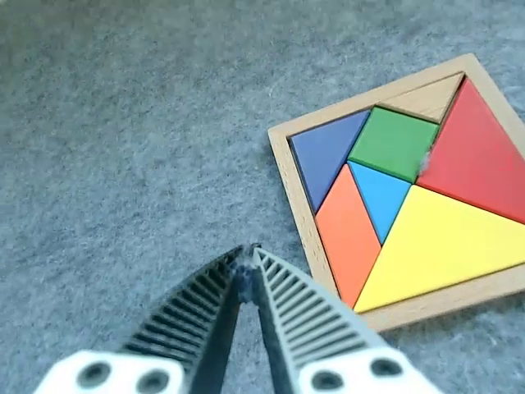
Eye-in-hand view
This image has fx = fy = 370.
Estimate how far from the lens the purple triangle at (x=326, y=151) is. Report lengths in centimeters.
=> 20 centimeters
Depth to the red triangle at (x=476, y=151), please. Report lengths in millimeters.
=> 184 millimeters
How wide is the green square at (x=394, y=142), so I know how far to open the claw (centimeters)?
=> 3 centimeters
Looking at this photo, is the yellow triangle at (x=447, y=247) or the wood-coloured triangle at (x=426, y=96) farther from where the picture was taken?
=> the wood-coloured triangle
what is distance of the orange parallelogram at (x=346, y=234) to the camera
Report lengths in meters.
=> 0.18 meters
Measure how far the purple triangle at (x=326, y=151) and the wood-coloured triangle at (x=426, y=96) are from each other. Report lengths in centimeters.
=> 6 centimeters
